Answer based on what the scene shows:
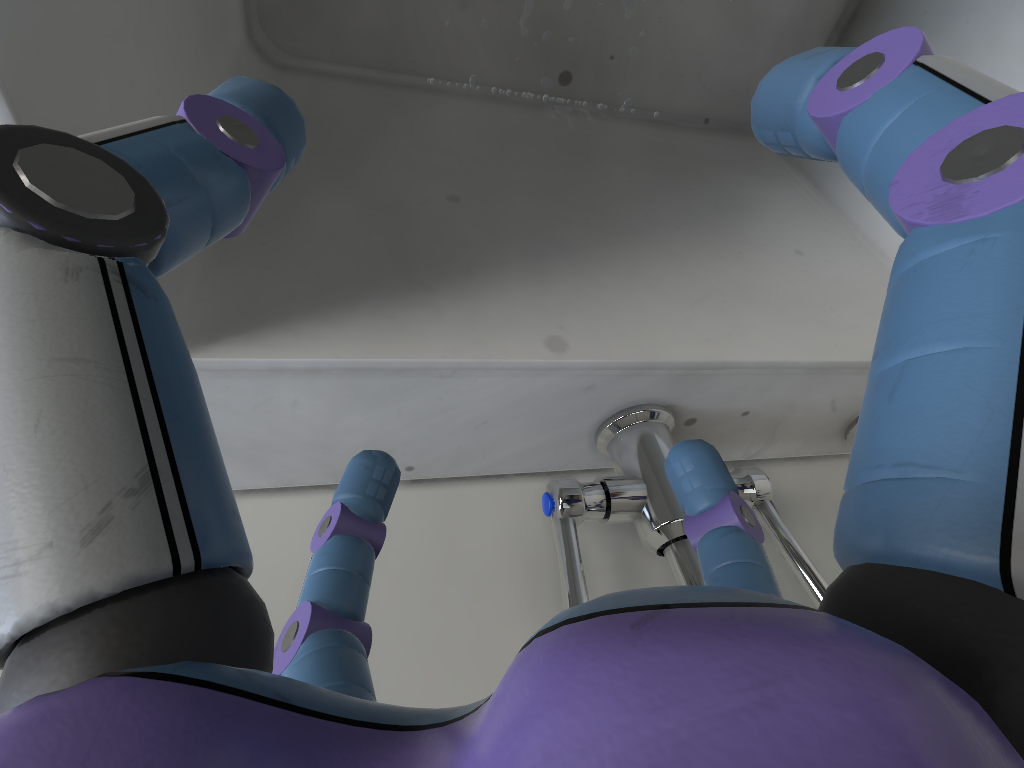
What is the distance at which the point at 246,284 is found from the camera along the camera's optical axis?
0.272m

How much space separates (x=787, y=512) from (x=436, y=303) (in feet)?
1.015

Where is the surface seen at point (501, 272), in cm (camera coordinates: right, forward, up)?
(-0.6, 32.2, 6.8)

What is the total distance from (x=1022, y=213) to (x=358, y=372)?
245 millimetres

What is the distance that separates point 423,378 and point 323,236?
109 mm

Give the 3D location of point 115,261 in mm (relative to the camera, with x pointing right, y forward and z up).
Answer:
(-50, 67, 15)

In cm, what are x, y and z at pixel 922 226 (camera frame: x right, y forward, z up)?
(5.4, 7.0, 2.1)

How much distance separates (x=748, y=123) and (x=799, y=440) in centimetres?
33.6

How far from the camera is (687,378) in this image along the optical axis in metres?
0.321

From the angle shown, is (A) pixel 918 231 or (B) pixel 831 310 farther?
(B) pixel 831 310

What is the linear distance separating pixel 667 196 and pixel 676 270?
98 millimetres

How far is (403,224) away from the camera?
0.331 metres

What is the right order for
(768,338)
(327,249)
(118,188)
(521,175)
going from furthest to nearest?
(521,175)
(768,338)
(327,249)
(118,188)

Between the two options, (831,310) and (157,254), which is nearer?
(157,254)

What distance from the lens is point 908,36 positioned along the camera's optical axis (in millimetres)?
93

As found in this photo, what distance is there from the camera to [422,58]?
44.0cm

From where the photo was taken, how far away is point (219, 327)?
0.251 metres

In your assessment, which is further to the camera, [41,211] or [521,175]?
[521,175]

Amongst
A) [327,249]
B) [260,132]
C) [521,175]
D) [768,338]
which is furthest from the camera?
[521,175]

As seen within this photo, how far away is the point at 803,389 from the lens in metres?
0.357

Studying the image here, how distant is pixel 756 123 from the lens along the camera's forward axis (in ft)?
0.411

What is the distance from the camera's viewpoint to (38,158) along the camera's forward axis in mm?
68

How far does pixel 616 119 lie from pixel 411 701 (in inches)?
19.53
